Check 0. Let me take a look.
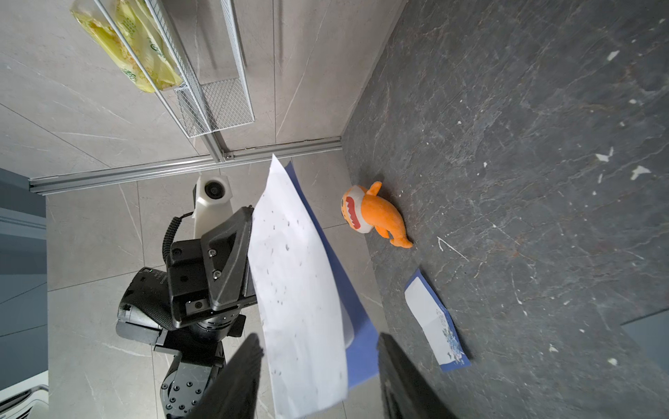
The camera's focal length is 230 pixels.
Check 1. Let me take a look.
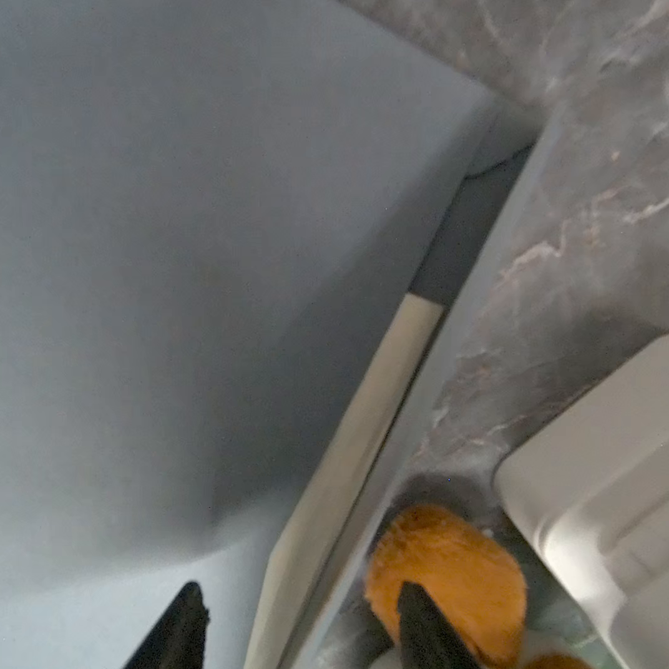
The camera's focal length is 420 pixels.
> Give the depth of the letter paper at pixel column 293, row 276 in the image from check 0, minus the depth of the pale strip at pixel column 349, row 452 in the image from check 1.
0.024 m
